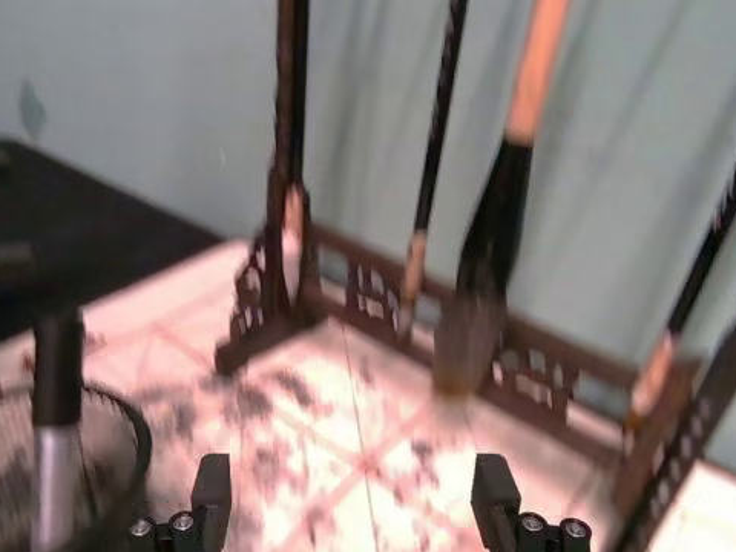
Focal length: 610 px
Say how far the surface at (676, 117) is from the surface at (353, 9). Answer in cm. Just about 23.6 cm.
what is distance of the surface at (353, 9) to the camera
Answer in cm. 44.6 cm from the camera.
The surface at (209, 502) or the surface at (686, 155), which one's closer? That's the surface at (209, 502).
Of the surface at (655, 227) and the surface at (250, 308), which sits deeper in the scene? I think the surface at (250, 308).
Please estimate how far the surface at (250, 308) lies from the surface at (209, 502). Answer in cm. About 31.9 cm, straight-line.
am i right that the surface at (676, 117) is further from camera than the surface at (393, 42) No
